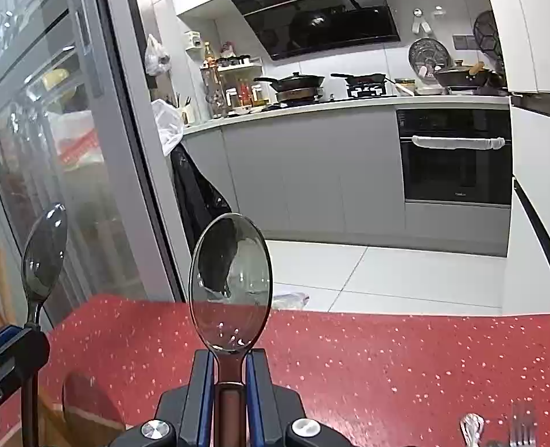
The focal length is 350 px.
From this vantage point, how far off is pixel (144, 360)? Reply in plain English.
Answer:
Roughly 0.38 meters.
Who's farther from the camera here, pixel (78, 70) or pixel (397, 181)? Reply in plain English.
Answer:
It would be pixel (397, 181).
How far is pixel (260, 158) from me, looking through this camera? Reply in plain English.
Answer:
Roughly 2.00 meters.
Estimate the distance from the camera to pixel (244, 96). Reply in plain English.
Answer:
2.27 meters from the camera.
Which is farther from the spot the photo was taken from, pixel (343, 111) or pixel (299, 240)? Reply in plain English.
Answer:
Pixel (299, 240) is the farther one.
Measure pixel (299, 240) to pixel (244, 96), straight line. Reply in plain English.
Answer:
I get 1.03 meters.
Measure how far pixel (260, 158) and pixel (144, 360) are from each other. Reply in plain English.
Answer:
Around 1.71 meters.
